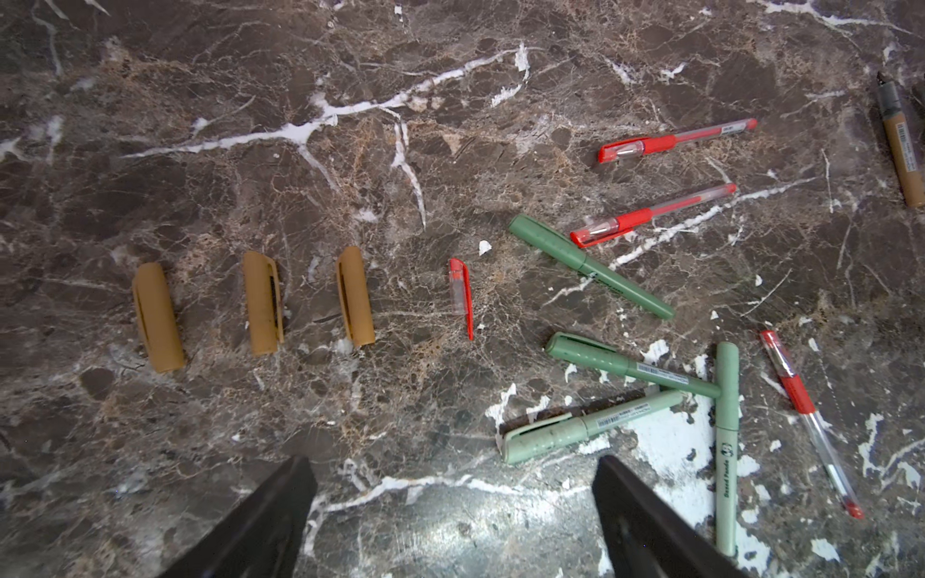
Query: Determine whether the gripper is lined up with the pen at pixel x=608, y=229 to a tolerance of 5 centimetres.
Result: nope
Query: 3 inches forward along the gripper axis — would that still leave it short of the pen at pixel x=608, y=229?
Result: yep
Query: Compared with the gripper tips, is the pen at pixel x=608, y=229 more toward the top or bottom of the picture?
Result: top
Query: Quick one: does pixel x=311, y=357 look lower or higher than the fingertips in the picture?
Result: higher
